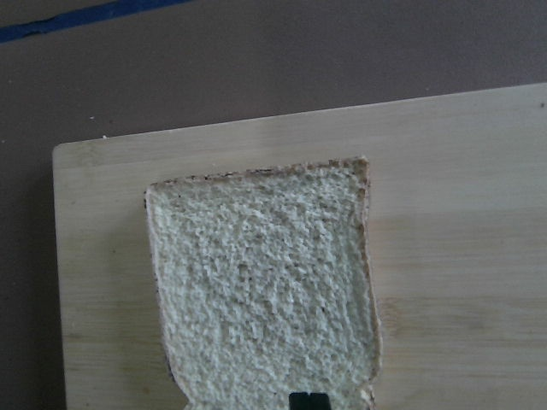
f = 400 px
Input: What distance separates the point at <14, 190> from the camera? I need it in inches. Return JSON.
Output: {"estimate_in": 10.0}
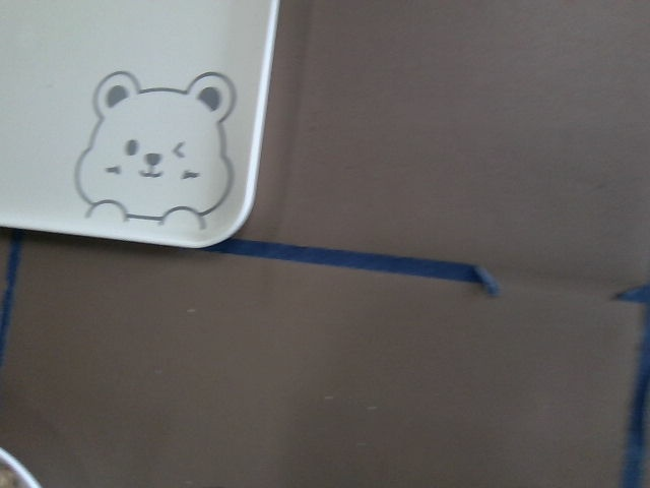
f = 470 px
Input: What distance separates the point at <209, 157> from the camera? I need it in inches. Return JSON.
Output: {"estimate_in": 11.5}
